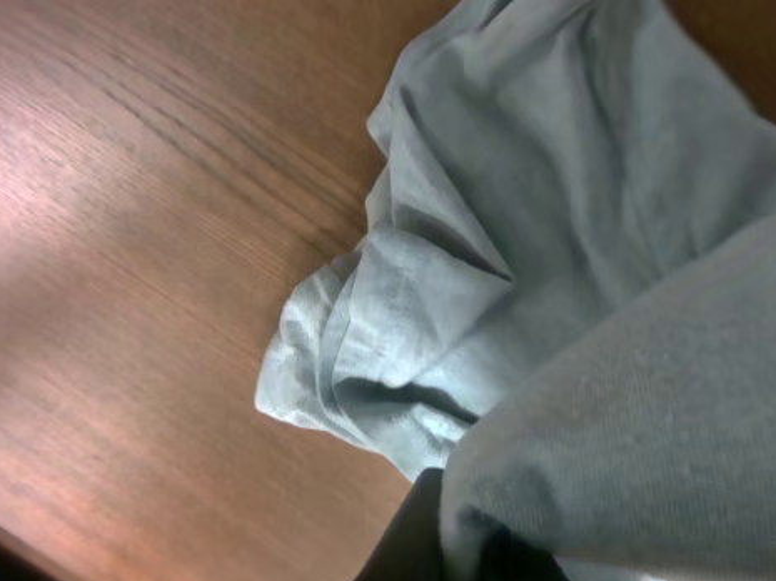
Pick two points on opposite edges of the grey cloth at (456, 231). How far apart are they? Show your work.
Real size ≈ 21.0 cm
Edges: (271, 346), (717, 70)
Size in the image = √((717 − 271)² + (346 − 70)²) = 524 px
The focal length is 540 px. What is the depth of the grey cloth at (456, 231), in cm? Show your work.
Depth = focal length × real size / size in the image = 540 × 21.0 / 524 = 21.6 cm
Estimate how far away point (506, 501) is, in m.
0.076
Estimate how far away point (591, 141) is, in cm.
20.0
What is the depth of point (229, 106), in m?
0.234
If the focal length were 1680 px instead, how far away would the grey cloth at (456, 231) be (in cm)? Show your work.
Depth = focal length × real size / size in the image = 1680 × 21.0 / 524 = 67.3 cm
